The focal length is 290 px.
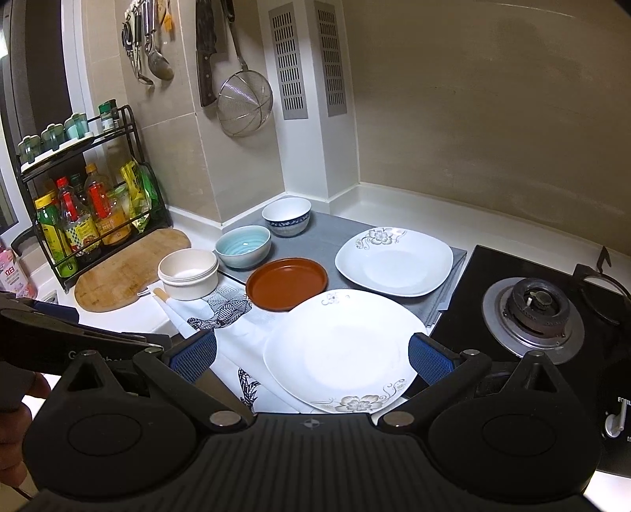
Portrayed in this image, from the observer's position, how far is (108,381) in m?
0.061

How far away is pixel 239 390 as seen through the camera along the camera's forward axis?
357 mm

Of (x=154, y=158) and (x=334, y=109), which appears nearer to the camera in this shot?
(x=334, y=109)

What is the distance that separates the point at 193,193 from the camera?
69.6cm

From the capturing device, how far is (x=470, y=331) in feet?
1.320

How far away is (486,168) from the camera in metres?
0.569

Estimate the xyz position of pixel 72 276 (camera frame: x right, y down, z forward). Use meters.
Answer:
(-0.667, 0.035, 0.602)

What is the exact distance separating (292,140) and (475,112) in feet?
1.476

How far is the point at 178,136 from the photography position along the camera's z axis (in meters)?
0.605

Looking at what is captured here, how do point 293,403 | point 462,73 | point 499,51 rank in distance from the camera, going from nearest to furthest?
point 293,403
point 499,51
point 462,73

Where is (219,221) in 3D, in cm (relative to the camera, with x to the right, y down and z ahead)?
(-23.0, -10.2, 67.6)

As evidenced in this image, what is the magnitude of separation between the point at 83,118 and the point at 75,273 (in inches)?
17.21

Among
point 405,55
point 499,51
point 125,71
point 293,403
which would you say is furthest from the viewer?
point 125,71

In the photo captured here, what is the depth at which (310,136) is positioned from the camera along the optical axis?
2.160ft

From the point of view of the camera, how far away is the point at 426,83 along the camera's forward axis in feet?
1.792

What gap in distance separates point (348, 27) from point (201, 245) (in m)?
0.684

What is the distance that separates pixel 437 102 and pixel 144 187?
818 millimetres

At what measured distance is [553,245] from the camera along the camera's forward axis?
526 mm

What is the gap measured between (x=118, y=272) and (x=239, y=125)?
1.538ft

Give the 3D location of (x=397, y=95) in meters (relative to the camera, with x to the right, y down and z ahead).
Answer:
(0.198, -0.407, 0.603)

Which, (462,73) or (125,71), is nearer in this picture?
(462,73)

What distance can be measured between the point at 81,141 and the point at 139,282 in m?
0.443

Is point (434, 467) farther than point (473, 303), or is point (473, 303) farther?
point (473, 303)
